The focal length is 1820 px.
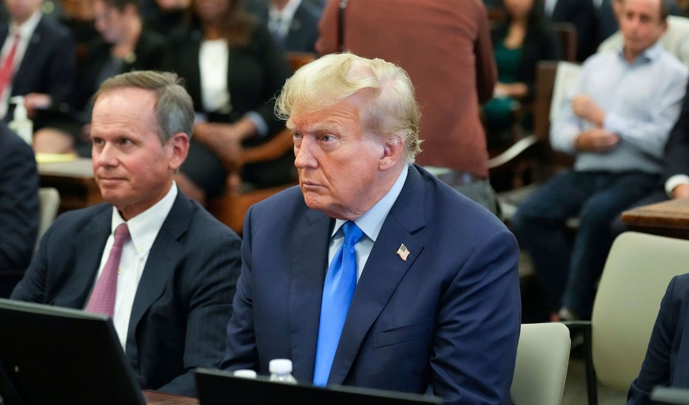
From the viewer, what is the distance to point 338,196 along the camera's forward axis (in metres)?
4.00

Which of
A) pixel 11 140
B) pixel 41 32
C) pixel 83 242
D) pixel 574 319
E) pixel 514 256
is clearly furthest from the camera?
pixel 41 32

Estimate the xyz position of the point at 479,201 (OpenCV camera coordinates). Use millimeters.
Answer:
(483, -3, 6512)

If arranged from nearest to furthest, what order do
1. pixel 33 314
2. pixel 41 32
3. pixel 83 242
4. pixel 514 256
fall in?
1. pixel 33 314
2. pixel 514 256
3. pixel 83 242
4. pixel 41 32

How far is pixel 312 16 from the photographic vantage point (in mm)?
13719

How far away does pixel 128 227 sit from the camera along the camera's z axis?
17.1 ft

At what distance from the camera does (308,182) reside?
403cm

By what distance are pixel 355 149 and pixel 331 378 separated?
19.8 inches

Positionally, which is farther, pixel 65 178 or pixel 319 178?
pixel 65 178

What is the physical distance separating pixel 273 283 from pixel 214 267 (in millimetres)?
789

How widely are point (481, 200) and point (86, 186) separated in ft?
7.73

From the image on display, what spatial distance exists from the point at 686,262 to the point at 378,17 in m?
1.97

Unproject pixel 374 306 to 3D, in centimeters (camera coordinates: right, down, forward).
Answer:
(7, 22, 390)

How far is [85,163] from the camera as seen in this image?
8898 mm

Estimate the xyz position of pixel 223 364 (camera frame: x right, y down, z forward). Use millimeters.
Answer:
(-288, 384, 4309)

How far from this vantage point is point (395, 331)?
151 inches

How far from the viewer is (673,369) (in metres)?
3.80

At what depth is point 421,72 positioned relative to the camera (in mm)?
6645

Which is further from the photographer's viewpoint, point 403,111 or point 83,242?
point 83,242

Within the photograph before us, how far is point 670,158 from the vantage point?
25.6 ft

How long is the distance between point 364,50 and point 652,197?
5.85ft

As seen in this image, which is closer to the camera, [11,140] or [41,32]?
[11,140]

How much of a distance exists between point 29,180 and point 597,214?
264 cm
